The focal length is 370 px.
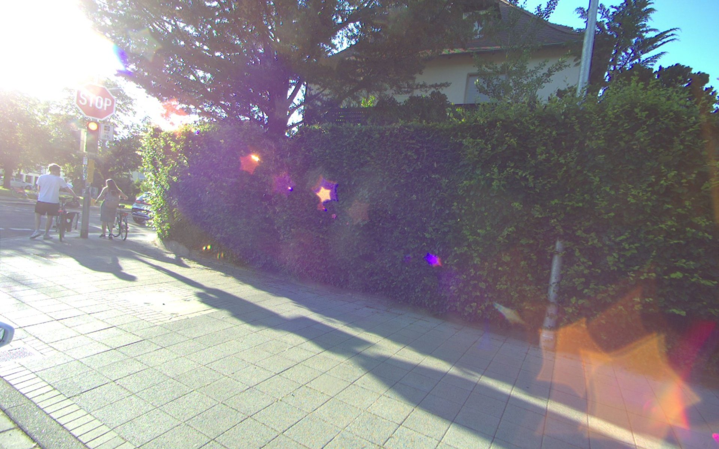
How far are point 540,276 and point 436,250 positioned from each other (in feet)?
4.74

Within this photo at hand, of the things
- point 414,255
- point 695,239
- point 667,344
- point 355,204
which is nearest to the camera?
point 695,239

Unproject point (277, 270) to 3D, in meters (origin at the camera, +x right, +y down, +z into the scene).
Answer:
(-1.66, 0.68, 7.28)

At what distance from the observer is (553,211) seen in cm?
474

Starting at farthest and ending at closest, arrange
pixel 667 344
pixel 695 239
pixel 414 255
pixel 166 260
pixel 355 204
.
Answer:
pixel 166 260
pixel 355 204
pixel 414 255
pixel 667 344
pixel 695 239

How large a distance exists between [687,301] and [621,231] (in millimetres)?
939

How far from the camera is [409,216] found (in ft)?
18.7

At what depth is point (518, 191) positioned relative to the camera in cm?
492

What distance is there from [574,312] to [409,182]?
9.12 feet

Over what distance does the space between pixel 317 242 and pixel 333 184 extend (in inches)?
40.5

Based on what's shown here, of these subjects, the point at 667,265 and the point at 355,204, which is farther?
the point at 355,204

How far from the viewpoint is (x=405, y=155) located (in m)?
5.69

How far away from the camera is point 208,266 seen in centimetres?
783

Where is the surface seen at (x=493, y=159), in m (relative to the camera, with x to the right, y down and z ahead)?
(1.79, -0.98, 5.02)

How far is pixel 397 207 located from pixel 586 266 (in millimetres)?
2662

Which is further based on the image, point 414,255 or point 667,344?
point 414,255

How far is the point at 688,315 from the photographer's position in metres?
3.88

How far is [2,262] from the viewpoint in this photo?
6453 millimetres

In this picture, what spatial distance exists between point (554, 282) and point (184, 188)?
7.44 m

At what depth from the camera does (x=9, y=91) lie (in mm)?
25802

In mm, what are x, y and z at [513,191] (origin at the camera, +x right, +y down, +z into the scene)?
(2047, -558, 4968)

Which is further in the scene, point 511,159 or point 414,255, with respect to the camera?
point 414,255

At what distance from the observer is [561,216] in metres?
4.71
